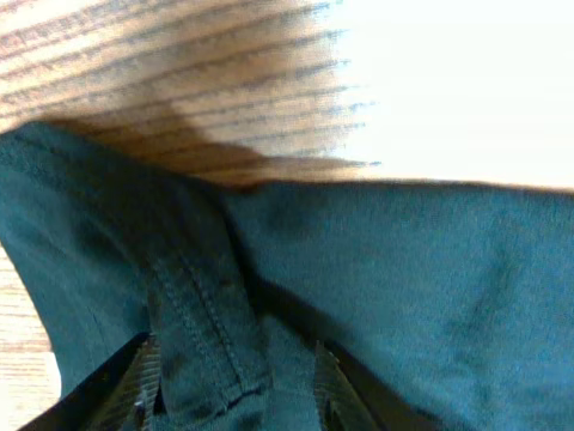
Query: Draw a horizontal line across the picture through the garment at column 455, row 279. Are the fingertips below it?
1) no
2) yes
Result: 2
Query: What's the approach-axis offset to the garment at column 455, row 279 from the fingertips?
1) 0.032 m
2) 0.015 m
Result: 1
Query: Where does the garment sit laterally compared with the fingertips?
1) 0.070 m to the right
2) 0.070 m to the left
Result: 1
